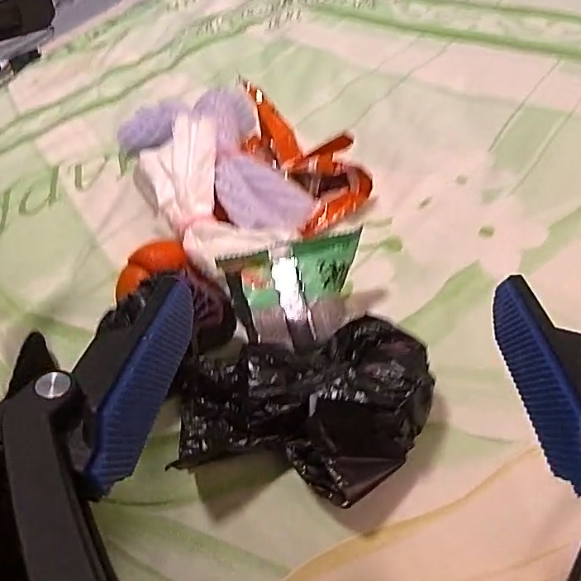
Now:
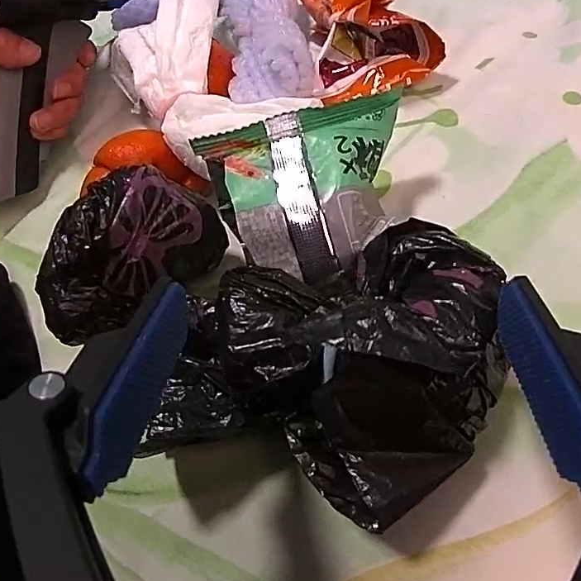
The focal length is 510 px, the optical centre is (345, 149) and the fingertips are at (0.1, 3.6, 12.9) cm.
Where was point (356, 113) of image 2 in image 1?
[331, 244]
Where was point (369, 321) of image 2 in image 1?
[339, 378]
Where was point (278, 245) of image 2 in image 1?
[280, 334]
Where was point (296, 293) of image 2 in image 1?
[291, 360]
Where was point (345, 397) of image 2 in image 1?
[325, 421]
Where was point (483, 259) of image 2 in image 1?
[412, 337]
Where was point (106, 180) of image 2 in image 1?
[143, 278]
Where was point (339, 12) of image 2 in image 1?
[289, 164]
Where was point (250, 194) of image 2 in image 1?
[260, 299]
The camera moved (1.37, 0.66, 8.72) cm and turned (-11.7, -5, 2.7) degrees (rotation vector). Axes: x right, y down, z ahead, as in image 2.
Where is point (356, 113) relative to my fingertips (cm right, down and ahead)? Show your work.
Same point in image 1: (331, 244)
Lens distortion: small
With the camera's turn undone = (331, 244) rotated by (11.7, 5, -2.7) degrees = (378, 138)
Disparity in y = 138 - 113 = 25 px
Pixels from centre = 138 - 149 = -11 px
Depth = (focal length · move down - pixels from centre · move ahead) / disparity = (510 · 0.66 - (-11) · 8.72) / 25 = (336.6 - (-95.92)) / 25 = 432.52 / 25 = 17.3 cm
Right of the camera = (x - centre x) · depth / focal length = (356 - 345) · 17.3 / 510 = 0.4 cm
Down from the camera = (y - centre y) · depth / focal length = (113 - 149) · 17.3 / 510 = -1.2 cm
Offset = (right, down, depth) - fingertips = (0.4, -1.2, 17.3) - (0.1, 3.6, 12.9) = (0.3, -4.8, 4.4) cm
Between the fingers? no
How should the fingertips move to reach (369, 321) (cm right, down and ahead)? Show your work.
Same point in image 1: (339, 378)
Lens distortion: too large to triangulate
Estimated depth ≈ 11.8 cm
Right of the camera = (x - centre x) · depth / focal length = (369 - 345) · 11.8 / 510 = 0.6 cm
Down from the camera = (y - centre y) · depth / focal length = (321 - 149) · 11.8 / 510 = 4.0 cm
Offset = (right, down, depth) - fingertips = (0.6, 4.0, 11.8) - (0.1, 3.6, 12.9) = (0.5, 0.4, -1.1) cm
Between the fingers? yes
